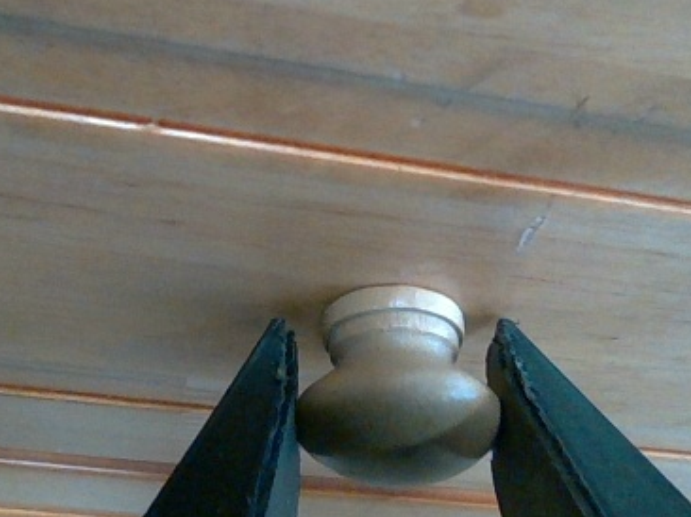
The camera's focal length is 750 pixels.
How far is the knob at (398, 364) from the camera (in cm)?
8.7
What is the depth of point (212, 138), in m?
0.071
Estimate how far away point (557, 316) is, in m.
0.098
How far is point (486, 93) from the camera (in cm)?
6.6
